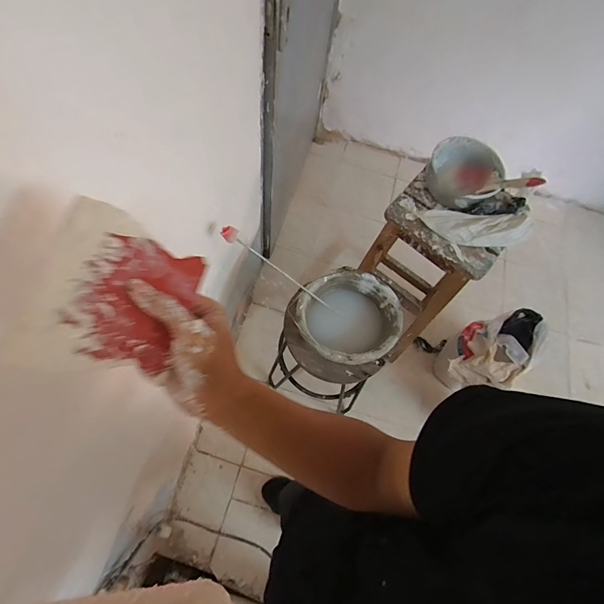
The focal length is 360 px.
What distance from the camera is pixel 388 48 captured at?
4.601 feet

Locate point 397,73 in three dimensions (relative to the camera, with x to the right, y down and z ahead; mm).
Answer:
(387, -924, 1464)

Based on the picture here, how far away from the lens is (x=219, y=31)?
0.612 m

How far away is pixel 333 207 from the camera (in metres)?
1.653

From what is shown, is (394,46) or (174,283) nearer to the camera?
(174,283)

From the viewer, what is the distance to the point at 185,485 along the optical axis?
115.8 cm

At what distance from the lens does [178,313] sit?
0.874 feet

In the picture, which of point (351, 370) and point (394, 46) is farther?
point (394, 46)

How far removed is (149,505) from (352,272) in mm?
789

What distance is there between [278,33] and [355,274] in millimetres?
540

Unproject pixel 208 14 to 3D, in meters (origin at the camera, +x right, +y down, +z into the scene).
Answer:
(-0.152, -0.467, 0.583)

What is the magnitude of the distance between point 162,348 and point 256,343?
3.956 ft

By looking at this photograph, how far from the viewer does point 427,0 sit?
44.06 inches

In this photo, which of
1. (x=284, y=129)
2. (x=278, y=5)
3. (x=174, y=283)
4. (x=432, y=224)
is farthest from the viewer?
(x=284, y=129)

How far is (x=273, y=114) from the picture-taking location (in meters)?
0.896

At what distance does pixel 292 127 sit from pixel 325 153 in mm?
220

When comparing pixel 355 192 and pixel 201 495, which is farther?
pixel 355 192

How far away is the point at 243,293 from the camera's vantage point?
1.388m

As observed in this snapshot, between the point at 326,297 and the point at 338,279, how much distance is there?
0.197 ft

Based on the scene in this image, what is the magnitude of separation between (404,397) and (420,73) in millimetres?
1223

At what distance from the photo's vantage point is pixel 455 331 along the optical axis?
4.823 feet

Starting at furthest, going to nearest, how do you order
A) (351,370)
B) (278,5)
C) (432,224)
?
(351,370)
(432,224)
(278,5)

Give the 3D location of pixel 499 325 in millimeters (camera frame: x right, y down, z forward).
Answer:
(651, 78, 1199)
